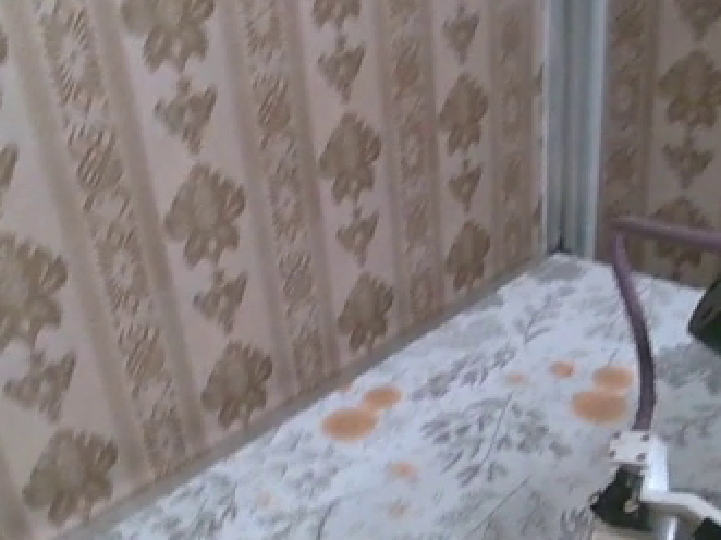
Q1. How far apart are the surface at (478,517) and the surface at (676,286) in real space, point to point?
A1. 361 millimetres

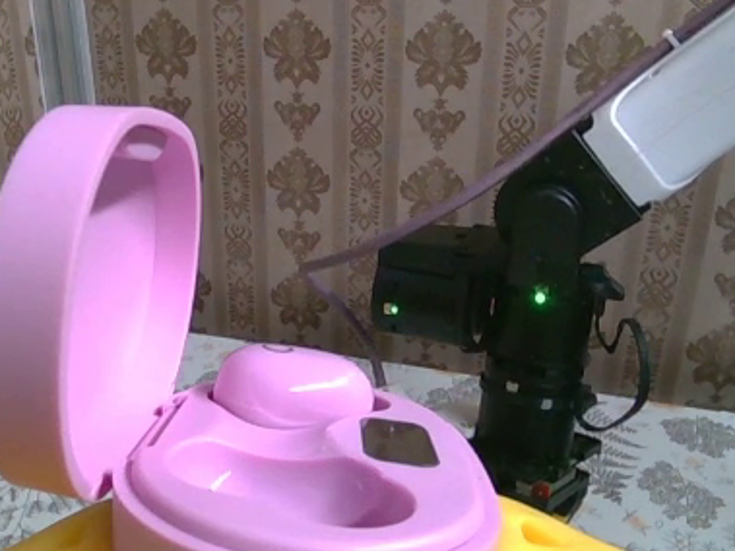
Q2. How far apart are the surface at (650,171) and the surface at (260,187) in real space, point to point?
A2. 477 millimetres

